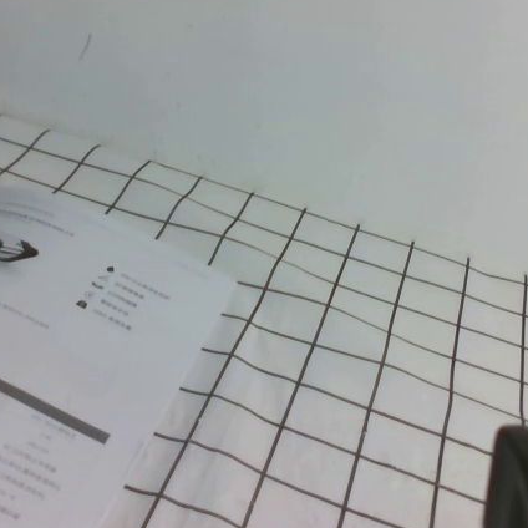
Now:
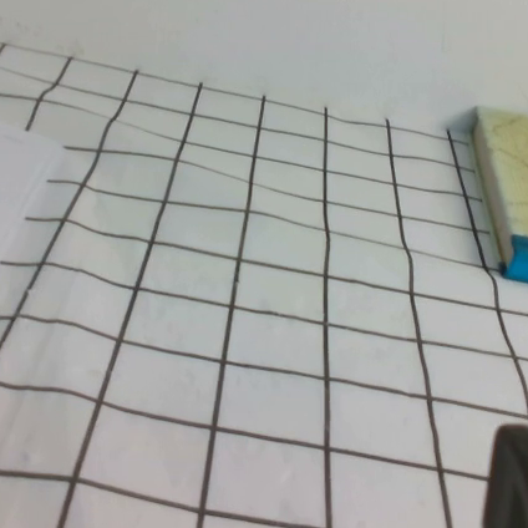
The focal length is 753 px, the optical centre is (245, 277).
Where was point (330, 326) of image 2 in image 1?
[440, 488]
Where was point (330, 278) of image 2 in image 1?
[447, 439]
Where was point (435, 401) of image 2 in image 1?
out of view
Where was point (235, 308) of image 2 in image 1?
[361, 457]
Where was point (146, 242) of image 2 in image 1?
[294, 382]
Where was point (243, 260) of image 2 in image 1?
[373, 411]
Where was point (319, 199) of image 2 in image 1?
[448, 356]
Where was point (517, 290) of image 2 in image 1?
out of view
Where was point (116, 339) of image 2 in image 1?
[261, 473]
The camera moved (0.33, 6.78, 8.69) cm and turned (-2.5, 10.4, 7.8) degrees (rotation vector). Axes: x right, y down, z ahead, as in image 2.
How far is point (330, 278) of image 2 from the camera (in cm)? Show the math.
Same point in image 1: (447, 439)
Lens distortion: small
With the camera's turn undone = (447, 439) rotated by (2.5, -10.4, -7.8) degrees = (322, 382)
Disparity in y = 382 - 278 = 104 px
Pixels from centre = 382 - 277 = 105 px
Depth = (focal length × move down - pixels from centre × move ahead) / disparity = (753 × 6.78 - 105 × 8.69) / 104 = (5105.34 - 912.45) / 104 = 4192.89 / 104 = 40.3 cm
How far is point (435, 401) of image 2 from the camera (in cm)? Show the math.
Same point in image 1: out of view, so can't triangulate
Estimated depth ≈ 35.2 cm
